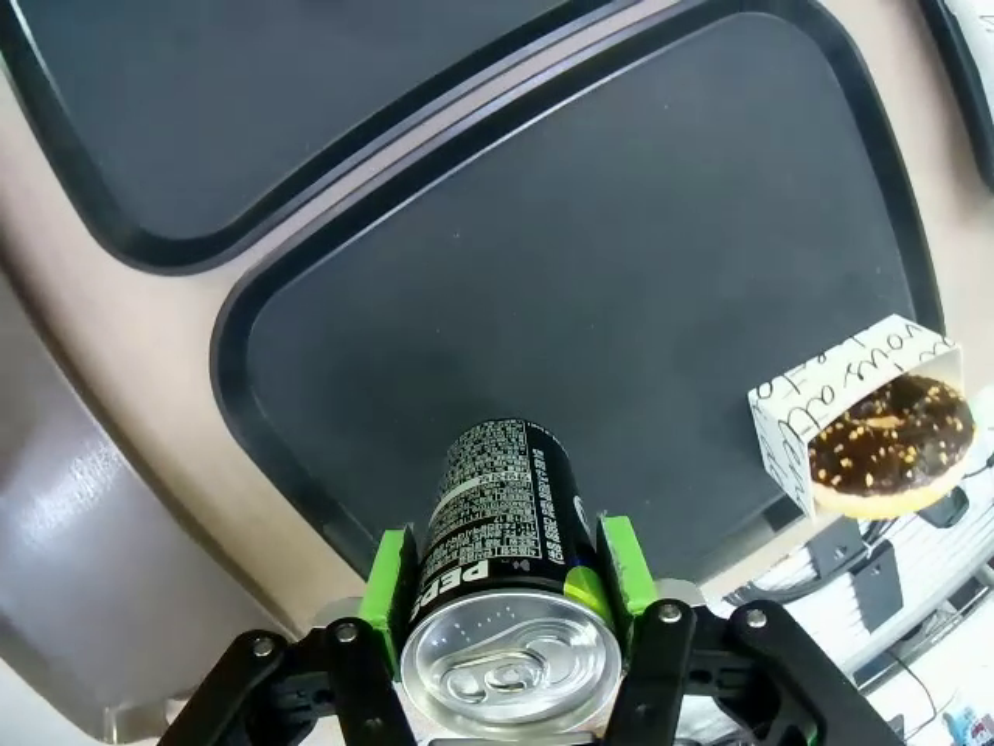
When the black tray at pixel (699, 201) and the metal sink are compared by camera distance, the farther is the metal sink.
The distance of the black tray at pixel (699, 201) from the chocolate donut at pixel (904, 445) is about 13.7 centimetres.
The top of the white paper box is 5.0 centimetres above the table.
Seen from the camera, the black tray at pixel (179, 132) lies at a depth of 19.4 centimetres.
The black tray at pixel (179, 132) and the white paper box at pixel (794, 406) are 29.7 centimetres apart.
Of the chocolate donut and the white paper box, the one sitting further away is the white paper box.
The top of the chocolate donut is 9.5 centimetres above the table.
